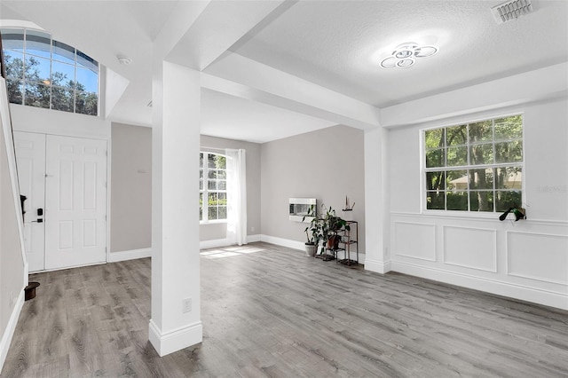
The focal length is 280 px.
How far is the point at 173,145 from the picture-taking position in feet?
7.82

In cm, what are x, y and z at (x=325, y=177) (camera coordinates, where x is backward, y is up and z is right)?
(-614, 26, 89)

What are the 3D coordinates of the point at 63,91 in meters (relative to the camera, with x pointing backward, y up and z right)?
(-5.06, 1.73, -3.93)

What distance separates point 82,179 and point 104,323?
3.25 meters

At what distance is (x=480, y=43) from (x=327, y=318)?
10.2ft

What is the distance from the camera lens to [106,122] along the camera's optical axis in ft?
17.6

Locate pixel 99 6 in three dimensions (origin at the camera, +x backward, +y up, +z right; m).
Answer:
(-2.09, 1.34, -1.35)

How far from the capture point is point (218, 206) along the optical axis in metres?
7.28

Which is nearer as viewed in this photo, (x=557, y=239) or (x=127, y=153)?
(x=557, y=239)

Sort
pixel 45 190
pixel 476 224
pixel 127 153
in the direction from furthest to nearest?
pixel 127 153, pixel 45 190, pixel 476 224

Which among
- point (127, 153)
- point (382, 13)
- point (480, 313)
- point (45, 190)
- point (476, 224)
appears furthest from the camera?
point (127, 153)

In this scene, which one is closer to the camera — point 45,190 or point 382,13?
point 382,13

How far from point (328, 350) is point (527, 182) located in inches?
127

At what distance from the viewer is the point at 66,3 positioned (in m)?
2.05

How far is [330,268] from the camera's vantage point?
5.03 meters

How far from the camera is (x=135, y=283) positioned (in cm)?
416

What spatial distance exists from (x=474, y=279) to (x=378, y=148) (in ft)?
7.75

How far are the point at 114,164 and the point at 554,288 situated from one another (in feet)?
22.9

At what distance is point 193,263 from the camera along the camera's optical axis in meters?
2.48

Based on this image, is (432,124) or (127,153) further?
(127,153)

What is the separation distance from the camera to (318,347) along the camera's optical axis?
8.07 ft

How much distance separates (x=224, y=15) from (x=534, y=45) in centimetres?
296

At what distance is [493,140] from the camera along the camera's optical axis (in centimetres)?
392
